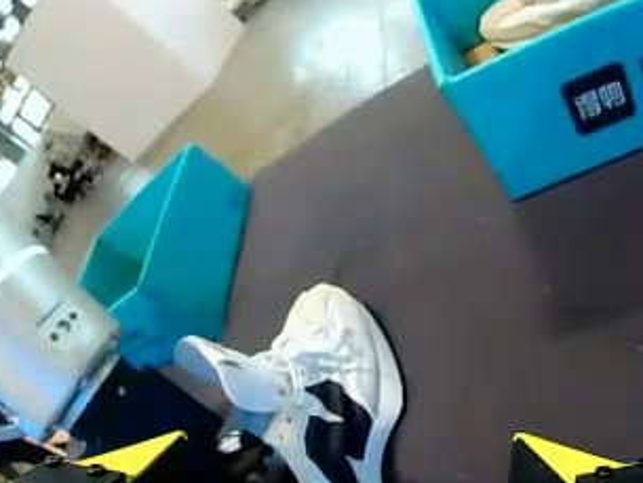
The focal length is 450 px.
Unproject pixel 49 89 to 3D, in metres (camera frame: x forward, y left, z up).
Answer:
(5.176, 3.853, 2.212)

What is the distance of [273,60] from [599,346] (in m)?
4.69

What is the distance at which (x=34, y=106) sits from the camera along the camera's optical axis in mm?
6118

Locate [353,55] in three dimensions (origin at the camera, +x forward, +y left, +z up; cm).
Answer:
(309.5, -21.6, 138.4)

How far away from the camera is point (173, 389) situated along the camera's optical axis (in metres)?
0.25

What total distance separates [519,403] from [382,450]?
0.374ft

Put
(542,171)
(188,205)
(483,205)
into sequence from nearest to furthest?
(542,171) < (483,205) < (188,205)

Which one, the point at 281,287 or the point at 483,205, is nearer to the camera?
the point at 483,205

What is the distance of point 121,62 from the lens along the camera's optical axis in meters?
5.08

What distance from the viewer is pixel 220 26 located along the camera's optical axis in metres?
5.83

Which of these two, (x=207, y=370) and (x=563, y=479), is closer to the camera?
(x=563, y=479)

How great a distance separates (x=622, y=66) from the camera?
256 millimetres

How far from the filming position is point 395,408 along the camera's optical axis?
33.4 cm

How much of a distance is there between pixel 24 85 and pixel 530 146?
7.93 meters

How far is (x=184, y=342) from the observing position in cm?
28.6

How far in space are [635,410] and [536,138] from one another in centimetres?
22.0

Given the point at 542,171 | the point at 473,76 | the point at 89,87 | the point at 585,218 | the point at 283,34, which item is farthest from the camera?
the point at 89,87

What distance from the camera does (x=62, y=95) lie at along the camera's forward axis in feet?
17.37

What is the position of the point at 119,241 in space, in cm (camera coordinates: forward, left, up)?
(88.5, 43.5, 0.7)

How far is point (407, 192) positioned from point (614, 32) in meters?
0.29

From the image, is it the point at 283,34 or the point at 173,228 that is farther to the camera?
the point at 283,34

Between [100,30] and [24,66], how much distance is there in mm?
1350

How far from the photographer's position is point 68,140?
6.62m
